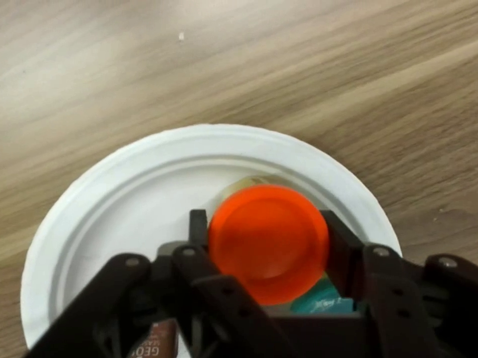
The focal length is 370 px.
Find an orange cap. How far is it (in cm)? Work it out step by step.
Position in the image: (269, 244)
Edge pixels: (224, 200), (317, 280)
Size in pixels = √((317 - 224)² + (280 - 200)²) = 123 px
Real size ≈ 5.0 cm
Depth = focal length × real size / size in pixels = 370 × 5.0 / 123 = 15.0 cm
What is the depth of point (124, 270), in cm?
11.2
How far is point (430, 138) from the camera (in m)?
0.205
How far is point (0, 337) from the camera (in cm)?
23.3
